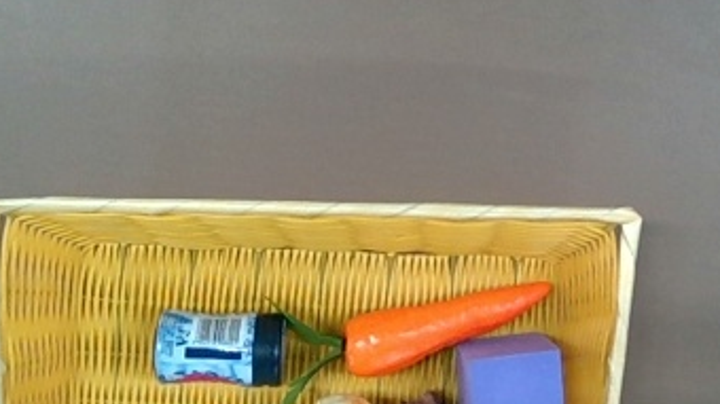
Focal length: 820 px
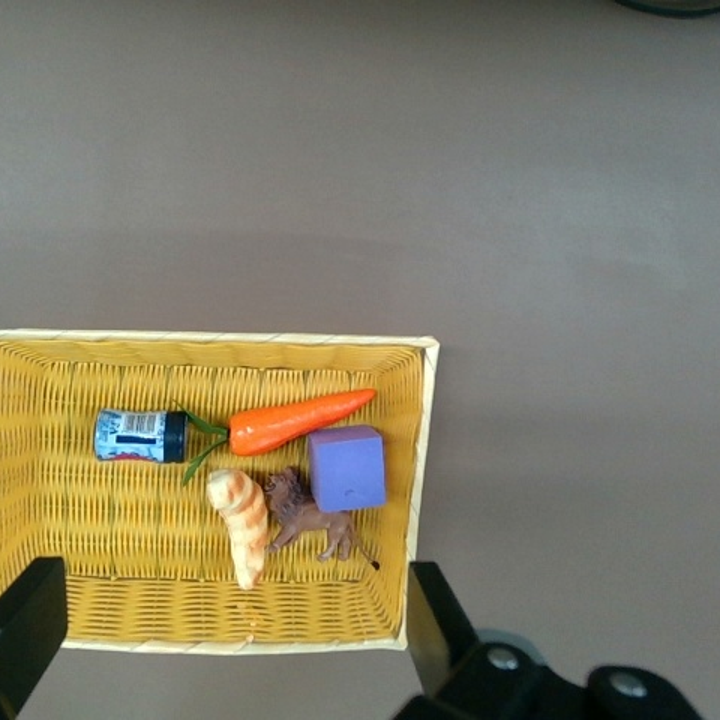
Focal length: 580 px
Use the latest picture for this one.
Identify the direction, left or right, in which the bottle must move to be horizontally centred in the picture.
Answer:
Right.
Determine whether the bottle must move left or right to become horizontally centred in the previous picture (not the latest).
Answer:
Right.
